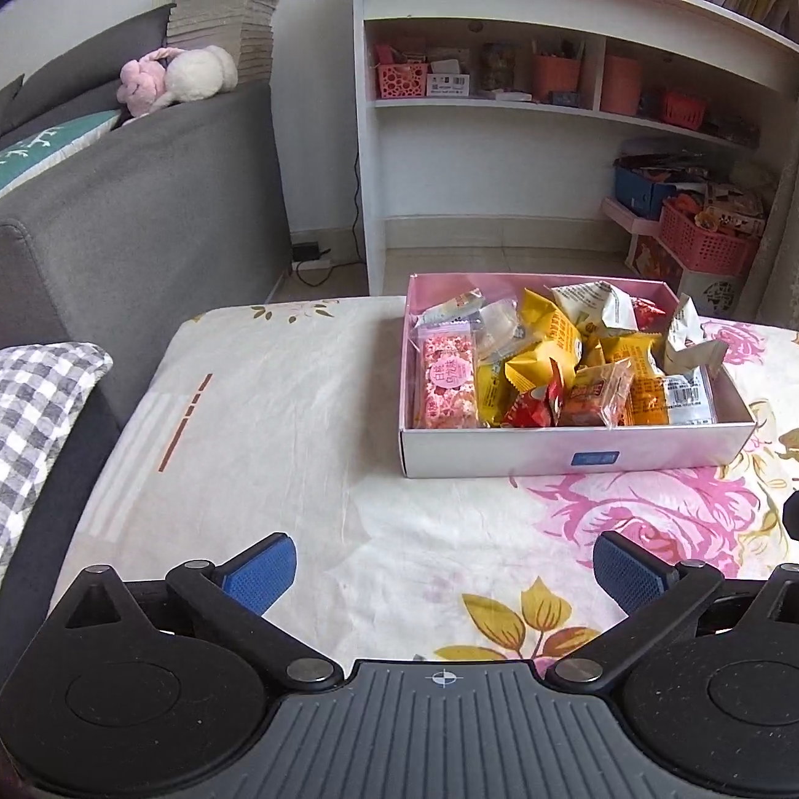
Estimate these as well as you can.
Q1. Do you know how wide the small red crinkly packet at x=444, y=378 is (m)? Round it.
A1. about 0.04 metres

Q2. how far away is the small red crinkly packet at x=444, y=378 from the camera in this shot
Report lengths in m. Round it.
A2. about 0.30 metres

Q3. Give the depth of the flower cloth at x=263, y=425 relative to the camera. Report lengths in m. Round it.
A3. about 0.33 metres

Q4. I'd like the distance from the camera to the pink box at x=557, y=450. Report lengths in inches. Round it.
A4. about 11 inches

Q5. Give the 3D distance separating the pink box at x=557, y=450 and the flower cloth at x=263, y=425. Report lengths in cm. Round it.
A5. about 22 centimetres

